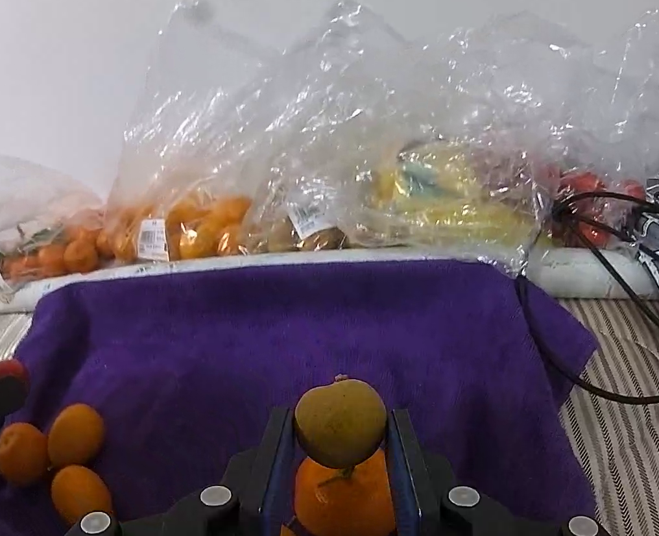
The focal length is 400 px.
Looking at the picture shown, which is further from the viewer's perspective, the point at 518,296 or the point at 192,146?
the point at 192,146

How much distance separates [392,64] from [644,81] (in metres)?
0.224

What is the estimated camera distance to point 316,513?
0.123 m

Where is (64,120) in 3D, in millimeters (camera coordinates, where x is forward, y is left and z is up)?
(385, 319, 190)

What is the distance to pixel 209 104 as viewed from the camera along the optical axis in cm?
32.1

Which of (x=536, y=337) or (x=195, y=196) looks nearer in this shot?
(x=536, y=337)

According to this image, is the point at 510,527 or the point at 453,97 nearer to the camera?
the point at 510,527

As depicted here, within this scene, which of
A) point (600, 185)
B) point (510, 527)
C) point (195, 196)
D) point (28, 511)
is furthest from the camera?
point (195, 196)

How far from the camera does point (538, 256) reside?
20.7 centimetres

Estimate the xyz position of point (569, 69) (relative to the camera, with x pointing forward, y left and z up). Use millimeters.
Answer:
(207, -155, 138)

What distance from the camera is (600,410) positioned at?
0.163m

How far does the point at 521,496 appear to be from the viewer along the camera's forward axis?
115 mm

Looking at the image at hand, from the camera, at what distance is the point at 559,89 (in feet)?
0.739

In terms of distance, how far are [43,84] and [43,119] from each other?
4.6 cm

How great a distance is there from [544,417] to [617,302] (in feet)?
0.490

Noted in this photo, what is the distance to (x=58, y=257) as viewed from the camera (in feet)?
1.216

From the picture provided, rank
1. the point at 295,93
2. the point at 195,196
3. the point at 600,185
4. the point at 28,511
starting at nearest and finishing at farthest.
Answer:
the point at 28,511, the point at 600,185, the point at 295,93, the point at 195,196

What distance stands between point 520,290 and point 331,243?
133 millimetres

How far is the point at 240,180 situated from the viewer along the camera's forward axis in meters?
0.339

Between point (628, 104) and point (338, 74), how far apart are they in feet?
0.813

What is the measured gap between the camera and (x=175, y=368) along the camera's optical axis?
235mm

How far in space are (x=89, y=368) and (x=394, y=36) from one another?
367 millimetres

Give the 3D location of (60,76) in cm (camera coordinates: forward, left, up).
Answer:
(35.4, 31.4, 23.8)
